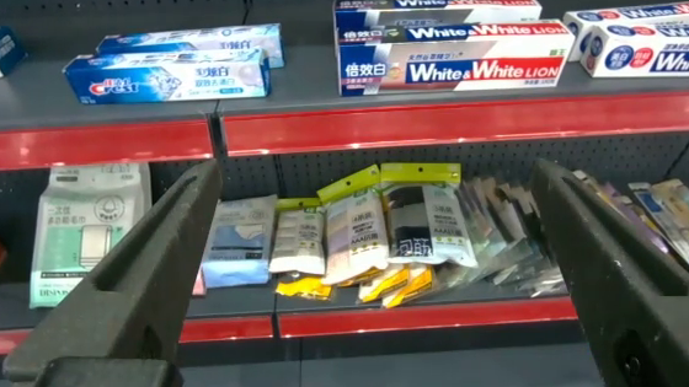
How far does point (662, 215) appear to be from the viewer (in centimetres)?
87.0

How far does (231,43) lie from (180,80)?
0.07m

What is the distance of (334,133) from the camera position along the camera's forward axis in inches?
15.93

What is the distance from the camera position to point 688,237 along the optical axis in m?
0.83

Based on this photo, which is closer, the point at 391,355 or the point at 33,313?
the point at 33,313

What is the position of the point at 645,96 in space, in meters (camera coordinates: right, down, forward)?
(0.309, -0.100, 0.416)

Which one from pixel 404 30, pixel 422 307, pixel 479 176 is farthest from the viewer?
pixel 479 176

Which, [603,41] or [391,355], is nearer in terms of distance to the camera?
[603,41]

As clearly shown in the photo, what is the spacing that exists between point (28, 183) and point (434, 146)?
82.3 centimetres

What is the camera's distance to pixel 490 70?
0.40 m

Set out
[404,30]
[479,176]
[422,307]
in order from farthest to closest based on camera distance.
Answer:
[479,176] → [422,307] → [404,30]

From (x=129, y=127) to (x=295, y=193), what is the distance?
19.29 inches

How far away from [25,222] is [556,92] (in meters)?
1.00

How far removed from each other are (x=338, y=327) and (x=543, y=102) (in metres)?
0.49

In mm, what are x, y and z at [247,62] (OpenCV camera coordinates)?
(-95, -130, 397)

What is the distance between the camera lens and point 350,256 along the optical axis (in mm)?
705

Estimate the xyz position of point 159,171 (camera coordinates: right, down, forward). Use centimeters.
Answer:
(-37.1, -4.5, 81.1)

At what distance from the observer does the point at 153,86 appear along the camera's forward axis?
41.1 cm

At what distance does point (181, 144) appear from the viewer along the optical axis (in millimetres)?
409

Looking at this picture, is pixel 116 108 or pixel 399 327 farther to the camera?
pixel 399 327

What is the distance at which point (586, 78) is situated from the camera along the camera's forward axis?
1.416 ft

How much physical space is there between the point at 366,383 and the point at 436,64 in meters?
0.86

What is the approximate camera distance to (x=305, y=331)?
28.19 inches
